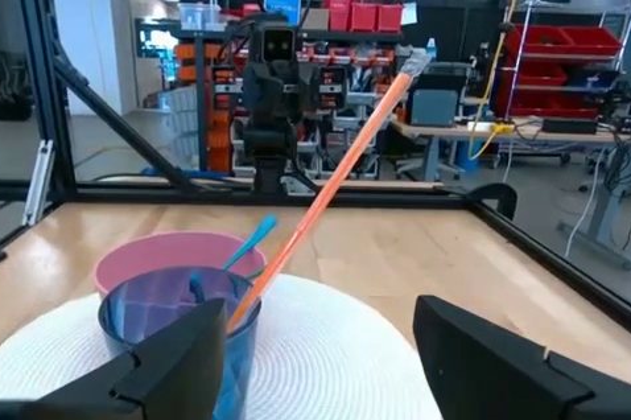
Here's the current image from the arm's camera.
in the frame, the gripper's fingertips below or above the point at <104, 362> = above
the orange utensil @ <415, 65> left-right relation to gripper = right
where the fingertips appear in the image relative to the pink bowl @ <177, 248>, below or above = below
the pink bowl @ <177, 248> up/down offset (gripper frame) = down: 10.6 centimeters
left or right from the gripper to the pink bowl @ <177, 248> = left
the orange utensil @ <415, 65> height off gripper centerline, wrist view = up: 6.3 centimeters
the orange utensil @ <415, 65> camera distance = 20.6 centimeters
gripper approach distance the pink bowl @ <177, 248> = 31.0 centimeters
